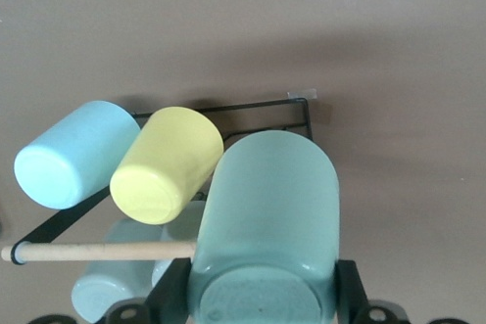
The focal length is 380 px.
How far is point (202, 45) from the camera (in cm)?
39.7
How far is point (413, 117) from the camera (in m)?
0.396
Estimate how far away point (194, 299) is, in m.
0.136
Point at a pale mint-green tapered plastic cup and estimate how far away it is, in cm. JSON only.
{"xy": [262, 280], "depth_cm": 12.9}
